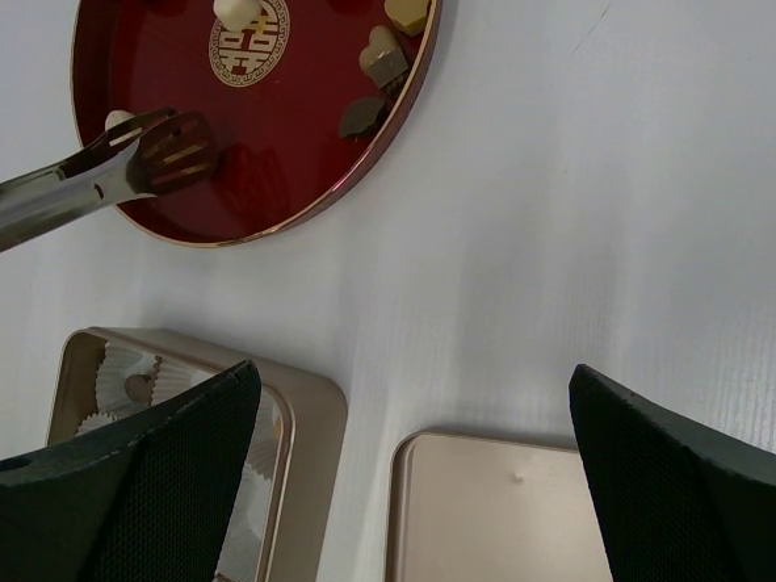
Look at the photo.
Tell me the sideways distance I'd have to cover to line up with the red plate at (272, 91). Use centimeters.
Left by 9.8 cm.

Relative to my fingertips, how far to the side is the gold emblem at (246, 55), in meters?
Left by 0.120 m.

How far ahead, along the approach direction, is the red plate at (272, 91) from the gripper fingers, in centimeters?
25.1 cm.

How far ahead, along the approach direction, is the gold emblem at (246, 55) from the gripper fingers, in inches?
11.1 in.

